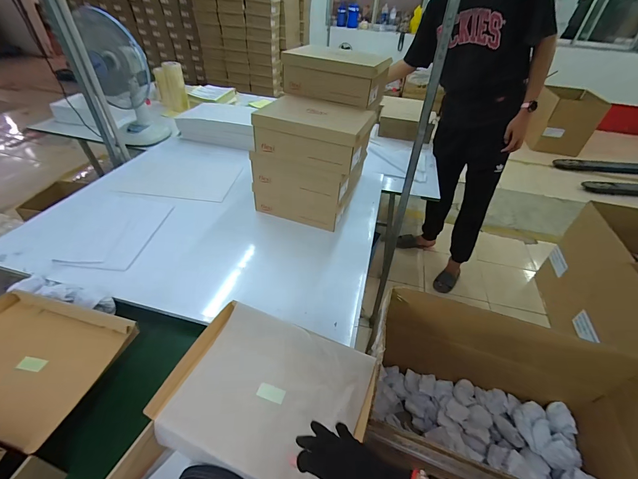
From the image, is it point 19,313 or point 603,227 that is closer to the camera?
point 19,313

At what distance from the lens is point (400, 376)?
3.432ft

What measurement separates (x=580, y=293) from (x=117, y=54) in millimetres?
2727

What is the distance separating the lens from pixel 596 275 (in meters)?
1.529

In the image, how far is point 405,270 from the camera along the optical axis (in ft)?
7.219

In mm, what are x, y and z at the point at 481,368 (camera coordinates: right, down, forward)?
(530, 421, 967)

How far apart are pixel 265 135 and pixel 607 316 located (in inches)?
68.44

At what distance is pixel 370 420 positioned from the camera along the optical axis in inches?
22.96

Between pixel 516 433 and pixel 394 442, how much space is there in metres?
0.541

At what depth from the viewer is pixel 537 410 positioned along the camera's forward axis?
0.856 m

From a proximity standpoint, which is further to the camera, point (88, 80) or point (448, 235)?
point (448, 235)

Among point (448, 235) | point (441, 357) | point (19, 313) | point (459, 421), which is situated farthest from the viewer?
point (448, 235)

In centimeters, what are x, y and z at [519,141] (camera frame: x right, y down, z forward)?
(96.9, -47.5, 143.2)

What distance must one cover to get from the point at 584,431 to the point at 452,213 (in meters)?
1.391

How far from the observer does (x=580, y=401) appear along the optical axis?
0.876m

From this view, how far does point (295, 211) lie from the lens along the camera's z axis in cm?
108.5

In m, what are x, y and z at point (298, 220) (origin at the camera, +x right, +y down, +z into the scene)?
(-0.075, -0.071, 1.101)

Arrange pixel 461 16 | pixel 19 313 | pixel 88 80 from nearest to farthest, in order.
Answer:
pixel 19 313 → pixel 88 80 → pixel 461 16

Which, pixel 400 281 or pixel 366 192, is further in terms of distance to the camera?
pixel 400 281

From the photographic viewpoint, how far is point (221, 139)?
187.1cm

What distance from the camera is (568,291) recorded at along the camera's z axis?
5.550 ft

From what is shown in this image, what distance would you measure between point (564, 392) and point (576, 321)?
894 mm

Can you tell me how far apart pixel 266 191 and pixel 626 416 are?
47.28 inches
